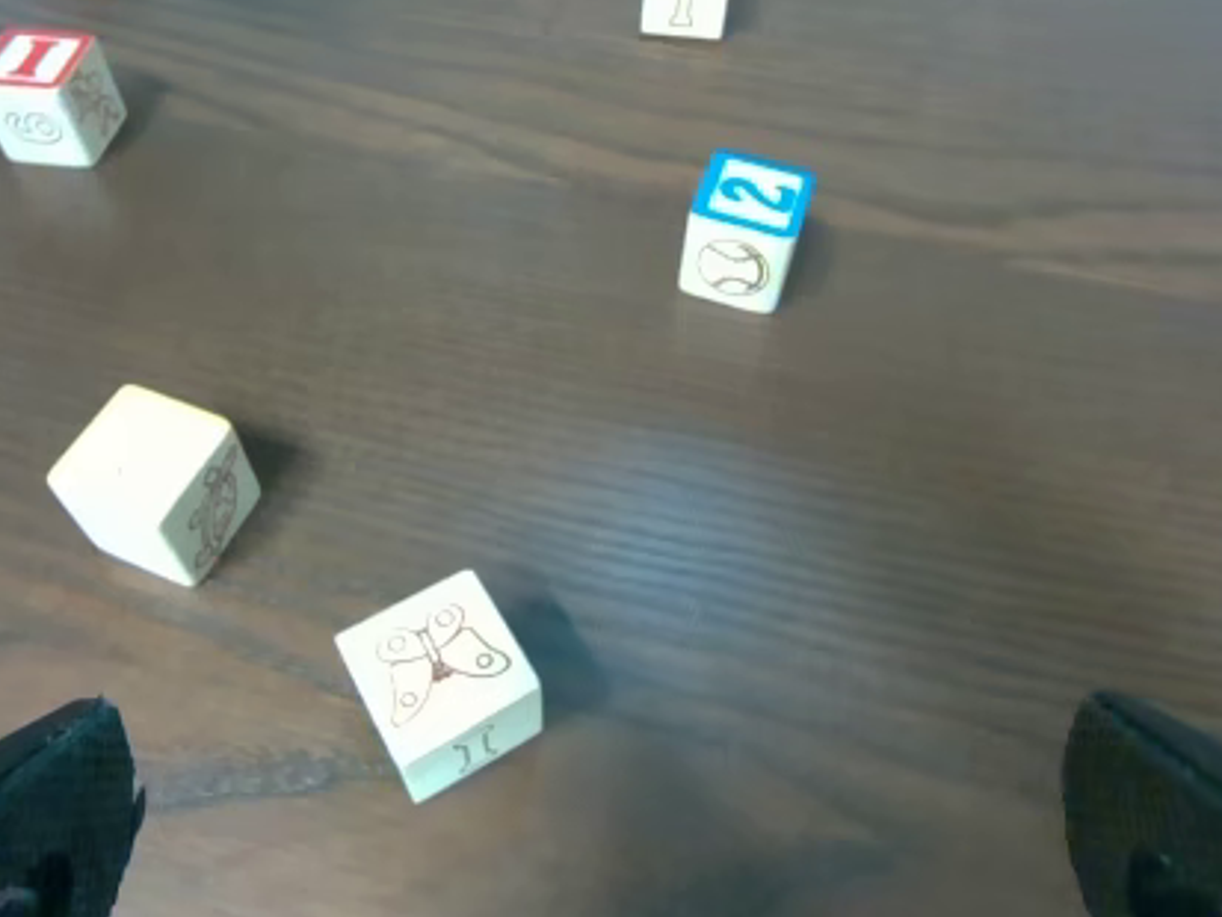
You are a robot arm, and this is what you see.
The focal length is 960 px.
Jaw opening for the white butterfly block near (436, 678)?
(A) 0.7 inches (B) 1.2 inches
(B) 1.2 inches
distance camera the pale yellow block near (155, 480)
(A) 8.0 inches (B) 3.8 inches
(A) 8.0 inches
